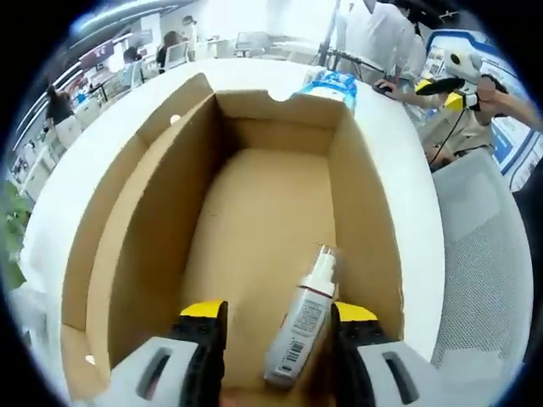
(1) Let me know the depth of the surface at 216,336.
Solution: Somewhere near 0.065 m.
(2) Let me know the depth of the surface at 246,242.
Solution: Somewhere near 0.170 m.
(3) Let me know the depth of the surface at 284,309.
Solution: Somewhere near 0.143 m.
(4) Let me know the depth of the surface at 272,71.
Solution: Somewhere near 0.456 m.
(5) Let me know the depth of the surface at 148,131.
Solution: Somewhere near 0.192 m.
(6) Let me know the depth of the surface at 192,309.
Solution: Somewhere near 0.084 m.
